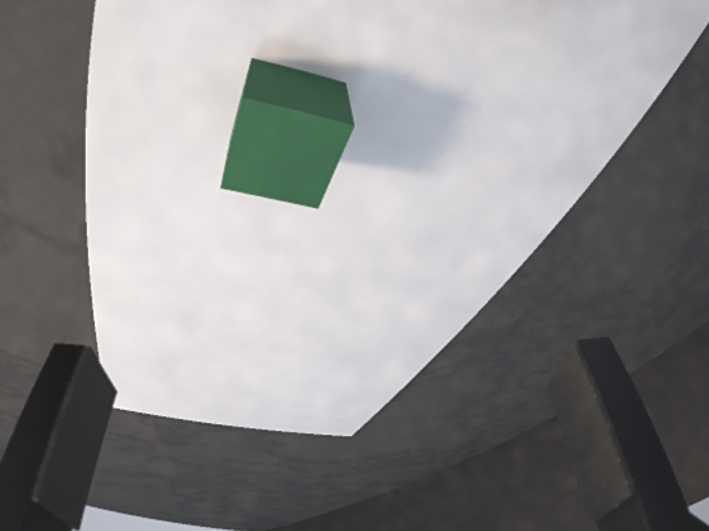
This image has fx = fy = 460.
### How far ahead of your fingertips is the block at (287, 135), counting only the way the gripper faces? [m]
Moving straight along its axis, the tool tip reaches the level of the block at (287, 135) after 0.110 meters.

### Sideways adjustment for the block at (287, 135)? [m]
Laterally, the block at (287, 135) lies away from the gripper tips by 0.017 meters left.

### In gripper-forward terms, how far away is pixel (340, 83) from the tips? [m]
Along the tool axis, pixel (340, 83) sits beyond the tool tip by 0.147 meters.

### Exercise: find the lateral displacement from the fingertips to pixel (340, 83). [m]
Measured left/right from the fingertips, pixel (340, 83) sits 0.005 meters right.

